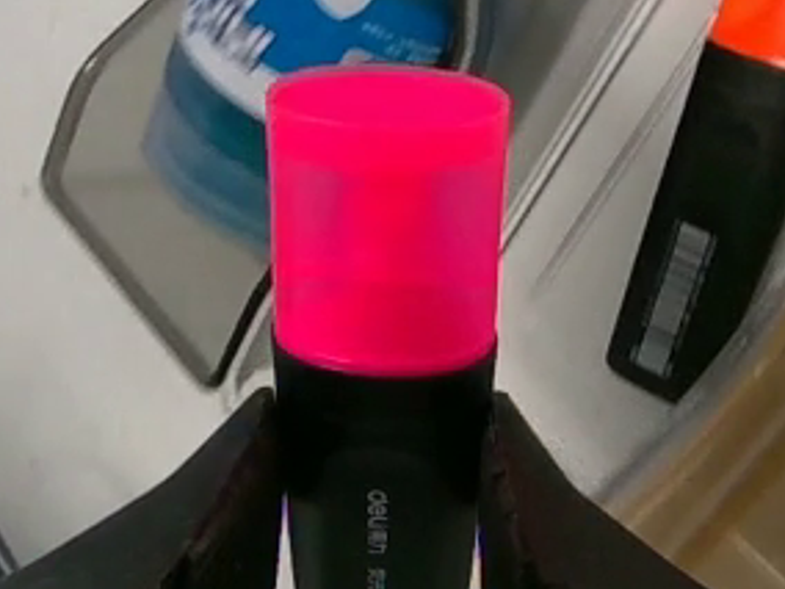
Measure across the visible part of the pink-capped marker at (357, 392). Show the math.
Physical size ≈ 2.6 cm
Endpoints: (277, 392), (490, 392)
Apparent size = 490 - 277 = 213 px
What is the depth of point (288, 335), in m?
0.128
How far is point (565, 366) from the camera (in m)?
0.260
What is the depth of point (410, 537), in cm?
13.9
